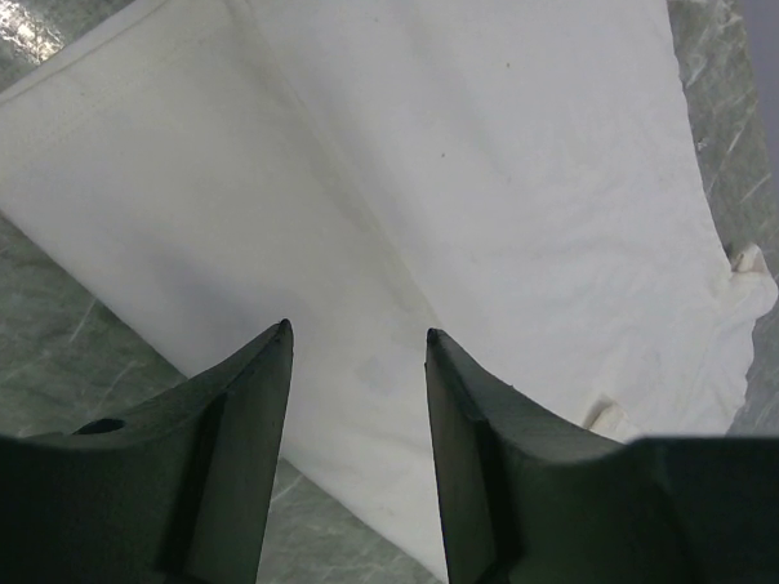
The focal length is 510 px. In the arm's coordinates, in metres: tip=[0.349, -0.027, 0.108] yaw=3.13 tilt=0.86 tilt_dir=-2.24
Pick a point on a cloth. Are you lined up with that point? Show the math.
Cloth: at (370, 155)
Where the gripper would land if lowered straight down: (241, 275)
Error right in the picture ≈ 0.067 m
Error up in the picture ≈ 0.053 m
Picture right, in the arm's axes = (cos(yaw), sin(yaw)) = (cos(3.13), sin(3.13)) = (-1.000, 0.012)
Picture up, in the arm's axes = (-sin(yaw), cos(yaw)) = (-0.012, -1.000)
Move = error right × picture right + error up × picture up = 0.067 × (-1.000, 0.012) + 0.053 × (-0.012, -1.000) = (-0.068, -0.052) m
Target = tip + move = (0.349, -0.027) + (-0.068, -0.052) = (0.281, -0.079) m
Distance to move = √((-0.068)² + (-0.052)²) = 0.086 m
Lined up (within 0.02 m)? 0.086 ≥ 0.02, so no
